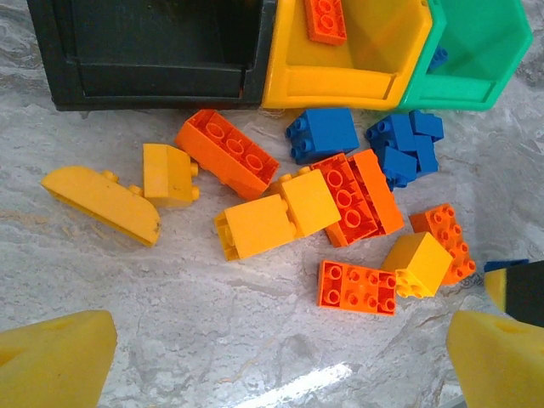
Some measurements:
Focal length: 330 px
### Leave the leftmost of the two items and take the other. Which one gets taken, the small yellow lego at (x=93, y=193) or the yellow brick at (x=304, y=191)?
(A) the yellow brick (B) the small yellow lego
A

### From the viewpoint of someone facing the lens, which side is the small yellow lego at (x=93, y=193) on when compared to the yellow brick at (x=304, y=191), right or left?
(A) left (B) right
B

